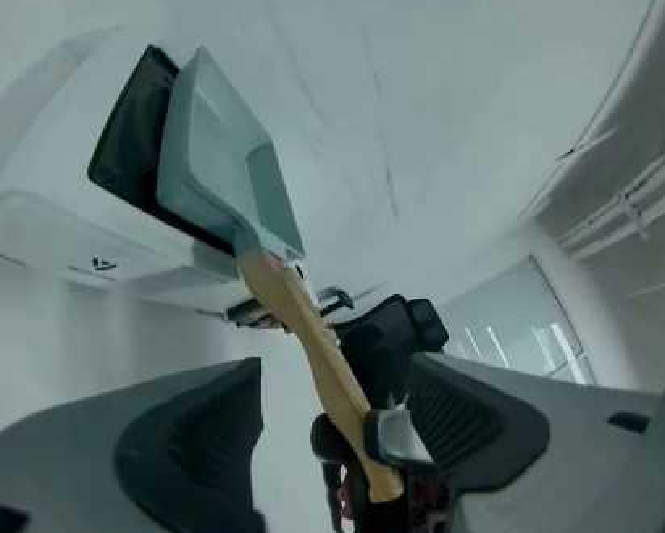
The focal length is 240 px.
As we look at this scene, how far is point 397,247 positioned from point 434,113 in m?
0.72

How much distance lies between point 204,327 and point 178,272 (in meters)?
0.11

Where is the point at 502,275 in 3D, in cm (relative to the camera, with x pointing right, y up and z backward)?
(161.1, -11.1, -204.9)

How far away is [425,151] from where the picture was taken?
0.54 metres

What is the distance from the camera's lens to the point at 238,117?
264 mm

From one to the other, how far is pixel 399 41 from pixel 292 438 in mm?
573

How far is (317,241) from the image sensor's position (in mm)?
753

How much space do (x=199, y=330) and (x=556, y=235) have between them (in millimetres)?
2938

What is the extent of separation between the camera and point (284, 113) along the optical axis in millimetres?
329

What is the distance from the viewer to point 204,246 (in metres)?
0.15

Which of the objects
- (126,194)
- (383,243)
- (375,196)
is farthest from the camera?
(383,243)

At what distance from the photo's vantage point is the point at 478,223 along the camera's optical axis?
1.30 m

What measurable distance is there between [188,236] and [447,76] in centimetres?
50.0

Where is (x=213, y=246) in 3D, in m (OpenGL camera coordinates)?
(-0.085, 0.013, -0.165)

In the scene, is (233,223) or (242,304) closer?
(233,223)

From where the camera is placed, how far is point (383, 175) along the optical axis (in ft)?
1.86

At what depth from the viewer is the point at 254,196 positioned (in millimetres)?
281

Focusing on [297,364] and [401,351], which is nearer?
[297,364]

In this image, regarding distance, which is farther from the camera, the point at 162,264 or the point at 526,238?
the point at 526,238

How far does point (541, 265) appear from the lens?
6.346 ft

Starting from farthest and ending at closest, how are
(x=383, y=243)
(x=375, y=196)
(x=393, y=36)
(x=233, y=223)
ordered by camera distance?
(x=383, y=243)
(x=375, y=196)
(x=393, y=36)
(x=233, y=223)

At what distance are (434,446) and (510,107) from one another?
76.3 cm

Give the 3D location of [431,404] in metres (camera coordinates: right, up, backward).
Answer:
(0.033, -0.048, -0.076)
